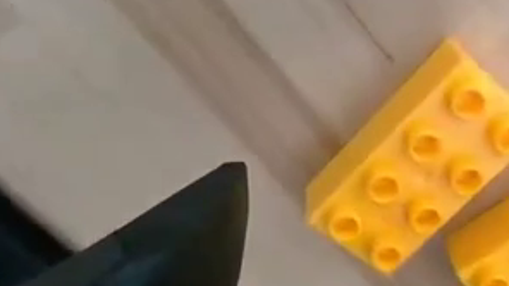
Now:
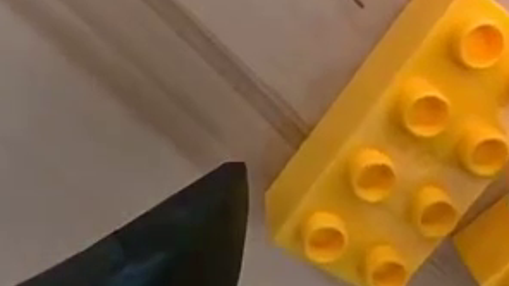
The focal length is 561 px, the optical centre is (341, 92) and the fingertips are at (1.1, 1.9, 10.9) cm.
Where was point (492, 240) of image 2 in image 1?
[472, 239]
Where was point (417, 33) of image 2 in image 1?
[426, 87]
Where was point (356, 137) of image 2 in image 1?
[375, 155]
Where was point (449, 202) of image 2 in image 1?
[436, 210]
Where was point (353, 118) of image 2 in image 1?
[374, 141]
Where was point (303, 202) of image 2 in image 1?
[332, 196]
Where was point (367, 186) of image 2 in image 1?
[378, 192]
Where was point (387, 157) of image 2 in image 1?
[395, 173]
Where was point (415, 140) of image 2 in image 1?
[416, 163]
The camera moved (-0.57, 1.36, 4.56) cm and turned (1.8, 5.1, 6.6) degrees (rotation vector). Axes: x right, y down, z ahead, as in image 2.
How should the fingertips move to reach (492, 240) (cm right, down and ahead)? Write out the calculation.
Match in image 1: (472, 239)
Lens distortion: small
With the camera's turn undone = (472, 239) rotated by (-1.8, -5.1, -6.6) degrees = (438, 242)
Shift in x = 438 - 492 = -54 px
Pixels from centre = 438 - 341 = 97 px
Depth = (focal length * move right - pixels from centre * move ahead) / shift = (561 * (-0.57) - 97 * 4.56) / (-54) = (-319.77 - 442.32) / (-54) = -762.09 / (-54) = 14.1 cm
Right of the camera = (x - centre x) * depth / focal length = (492 - 341) * 14.1 / 561 = 3.8 cm
Down from the camera = (y - centre y) * depth / focal length = (240 - 92) * 14.1 / 561 = 3.7 cm
Offset = (right, down, depth) - fingertips = (3.8, 3.7, 14.1) - (1.1, 1.9, 10.9) = (2.7, 1.8, 3.2) cm
Would closing now pinch that exact spot? no
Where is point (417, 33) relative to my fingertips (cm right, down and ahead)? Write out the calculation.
Match in image 1: (426, 87)
Lens distortion: small
With the camera's turn undone = (426, 87) rotated by (-1.8, -5.1, -6.6) degrees = (375, 98)
Shift in y = 98 - 33 = 65 px
Pixels from centre = 98 - 92 = 6 px
Depth = (focal length * move down - pixels from centre * move ahead) / shift = (561 * 1.36 - 6 * 4.56) / 65 = (762.96 - 27.36) / 65 = 735.6 / 65 = 11.3 cm
Right of the camera = (x - centre x) * depth / focal length = (417 - 341) * 11.3 / 561 = 1.5 cm
Down from the camera = (y - centre y) * depth / focal length = (33 - 92) * 11.3 / 561 = -1.2 cm
Offset = (right, down, depth) - fingertips = (1.5, -1.2, 11.3) - (1.1, 1.9, 10.9) = (0.4, -3.1, 0.4) cm
Would closing now pinch that exact spot? no
